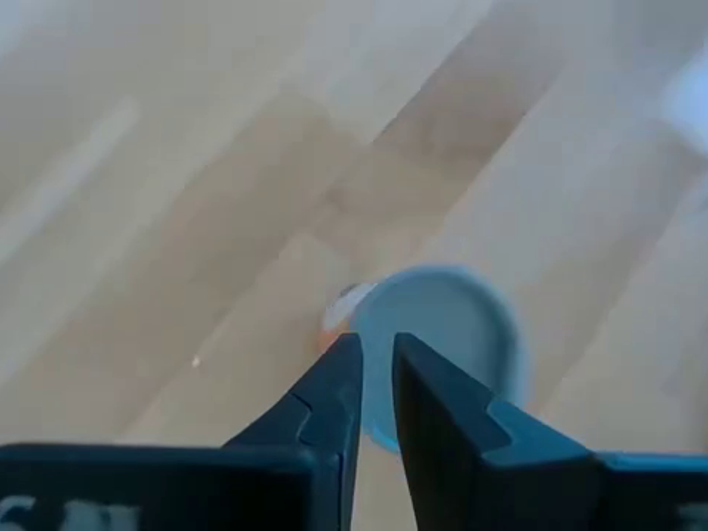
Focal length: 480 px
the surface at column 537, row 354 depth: 226 mm.
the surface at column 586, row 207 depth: 240 mm.
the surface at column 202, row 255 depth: 198 mm.
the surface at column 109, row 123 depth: 195 mm.
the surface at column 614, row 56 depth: 252 mm.
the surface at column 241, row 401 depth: 196 mm.
